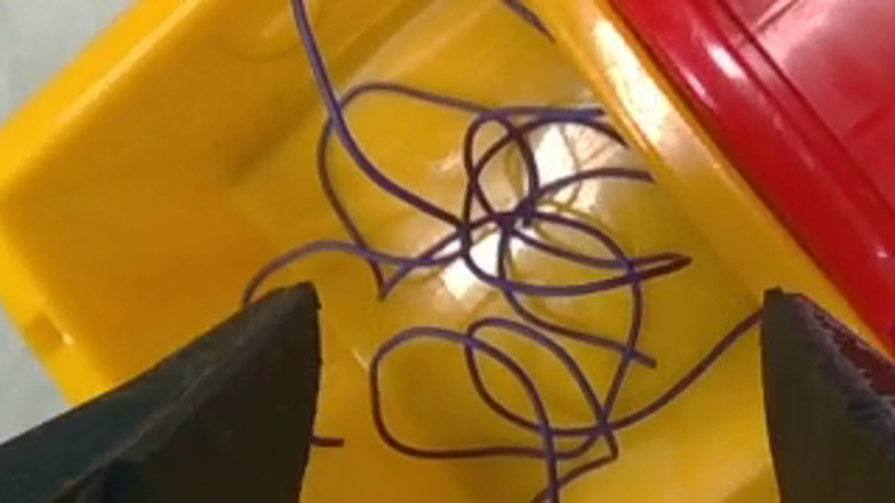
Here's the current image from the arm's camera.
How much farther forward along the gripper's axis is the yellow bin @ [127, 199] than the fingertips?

5.7 cm.

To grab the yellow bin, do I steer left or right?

Left.

